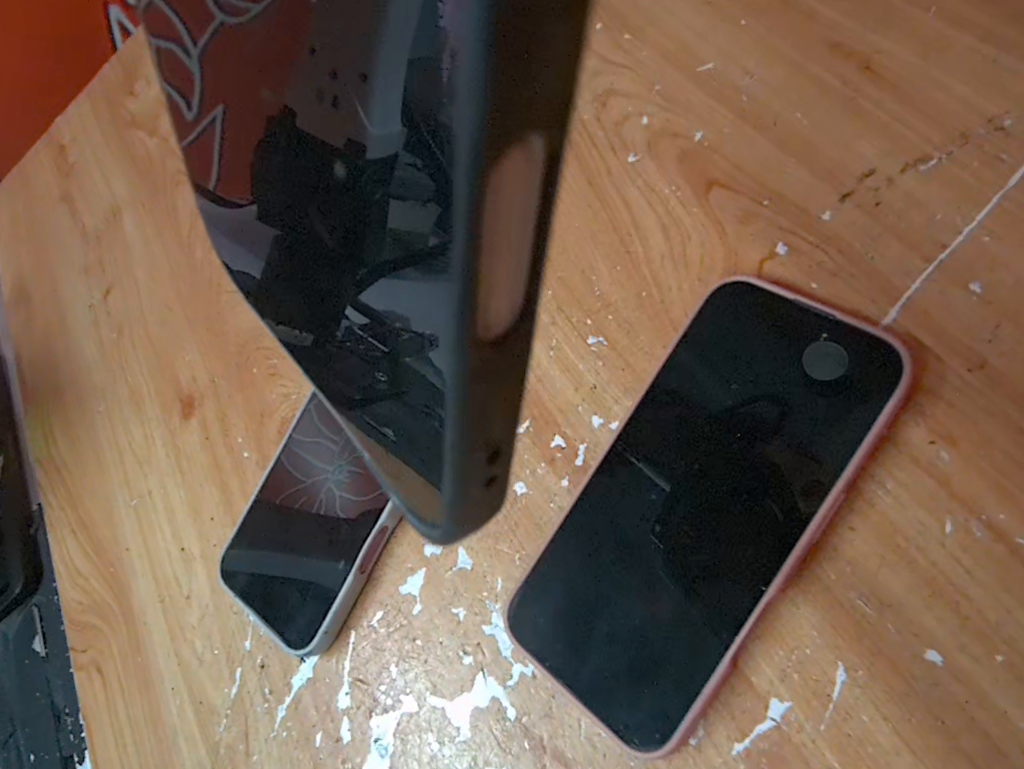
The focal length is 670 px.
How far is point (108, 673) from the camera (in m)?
0.34
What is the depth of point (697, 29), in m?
0.29
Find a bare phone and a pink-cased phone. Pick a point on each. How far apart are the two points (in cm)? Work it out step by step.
Bare phone: pixel (768, 404), depth ≈ 22.5 cm
Pink-cased phone: pixel (874, 437), depth ≈ 20.8 cm
Offset across the image ≈ 2.9 cm
Depth offset = 22.5 - 20.8 = 1.7 cm
Total distance = √(offset across the image² + depth offset²) = √(2.9² + 1.7²) = 3.4 cm
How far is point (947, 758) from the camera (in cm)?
18.6
